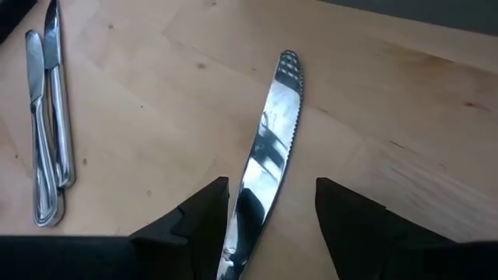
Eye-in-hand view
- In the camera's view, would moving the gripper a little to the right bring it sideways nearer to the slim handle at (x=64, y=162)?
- No
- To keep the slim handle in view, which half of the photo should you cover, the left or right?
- Right
